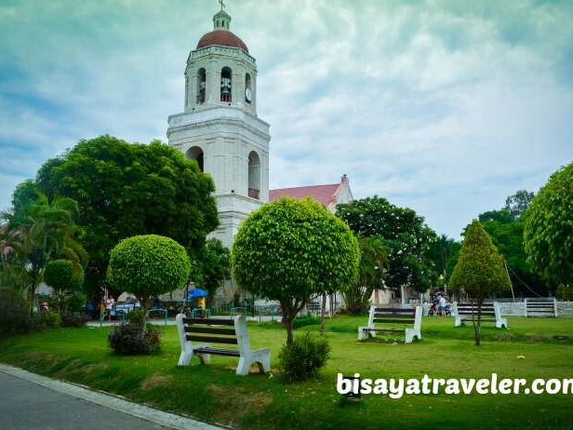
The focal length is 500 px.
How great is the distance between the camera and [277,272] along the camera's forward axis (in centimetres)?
895

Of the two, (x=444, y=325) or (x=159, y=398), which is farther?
(x=444, y=325)

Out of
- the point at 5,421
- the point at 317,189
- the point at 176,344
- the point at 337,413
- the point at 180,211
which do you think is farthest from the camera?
the point at 317,189

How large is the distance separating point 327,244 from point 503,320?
505 inches

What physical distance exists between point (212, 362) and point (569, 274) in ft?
24.8

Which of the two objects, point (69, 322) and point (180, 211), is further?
point (180, 211)

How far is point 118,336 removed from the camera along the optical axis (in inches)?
482

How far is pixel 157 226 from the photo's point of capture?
29.9 metres

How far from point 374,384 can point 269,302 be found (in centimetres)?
3361

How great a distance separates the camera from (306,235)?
9205 millimetres

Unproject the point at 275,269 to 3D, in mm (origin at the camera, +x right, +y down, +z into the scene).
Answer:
(-190, 969, 8985)

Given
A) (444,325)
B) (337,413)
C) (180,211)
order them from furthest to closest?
1. (180,211)
2. (444,325)
3. (337,413)

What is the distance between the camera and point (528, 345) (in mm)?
14031

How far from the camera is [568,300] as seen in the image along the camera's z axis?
33804 millimetres

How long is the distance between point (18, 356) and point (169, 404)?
27.2 ft

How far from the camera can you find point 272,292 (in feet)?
30.6

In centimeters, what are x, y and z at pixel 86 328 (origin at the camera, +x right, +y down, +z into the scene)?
(-852, 481, 2165)

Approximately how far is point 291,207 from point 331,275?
1.51 metres

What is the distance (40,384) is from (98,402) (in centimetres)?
272

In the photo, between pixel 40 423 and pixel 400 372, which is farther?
pixel 400 372

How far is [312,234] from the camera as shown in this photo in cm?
929

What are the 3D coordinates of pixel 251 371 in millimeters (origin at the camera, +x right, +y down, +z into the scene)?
(-672, 3022, 9741)

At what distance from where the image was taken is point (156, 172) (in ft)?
101
